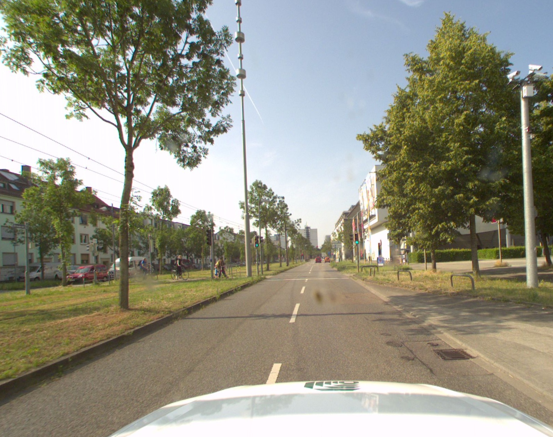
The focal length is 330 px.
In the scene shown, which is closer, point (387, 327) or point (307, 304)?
point (387, 327)

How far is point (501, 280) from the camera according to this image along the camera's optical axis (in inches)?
485

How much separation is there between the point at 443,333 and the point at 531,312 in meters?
2.63

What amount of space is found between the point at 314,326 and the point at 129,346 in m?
3.49

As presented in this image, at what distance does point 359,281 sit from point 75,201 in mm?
19336

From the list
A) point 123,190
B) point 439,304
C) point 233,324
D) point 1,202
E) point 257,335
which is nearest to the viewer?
point 257,335

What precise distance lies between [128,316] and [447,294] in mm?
9311

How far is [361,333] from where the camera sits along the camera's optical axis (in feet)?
20.3

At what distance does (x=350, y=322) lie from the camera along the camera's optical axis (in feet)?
23.8

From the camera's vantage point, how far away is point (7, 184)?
47.8 m

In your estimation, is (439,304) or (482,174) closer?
(439,304)

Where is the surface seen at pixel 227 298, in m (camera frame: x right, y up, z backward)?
(-1.75, -3.04, -12.92)

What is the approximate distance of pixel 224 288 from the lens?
15.2 m

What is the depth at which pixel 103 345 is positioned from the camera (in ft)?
19.7

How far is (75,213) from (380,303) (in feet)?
72.2

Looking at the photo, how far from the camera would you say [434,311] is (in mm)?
7878

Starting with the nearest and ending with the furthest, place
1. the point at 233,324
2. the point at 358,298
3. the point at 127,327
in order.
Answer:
the point at 127,327
the point at 233,324
the point at 358,298

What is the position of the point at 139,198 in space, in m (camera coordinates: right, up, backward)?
(-3.50, 0.46, -9.60)

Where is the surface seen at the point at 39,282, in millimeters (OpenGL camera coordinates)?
(-23376, -6642, -37328)

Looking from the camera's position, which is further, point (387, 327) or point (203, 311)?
point (203, 311)

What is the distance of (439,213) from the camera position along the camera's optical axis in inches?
511

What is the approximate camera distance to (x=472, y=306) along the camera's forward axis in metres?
7.87

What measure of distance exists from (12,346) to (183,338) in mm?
2583
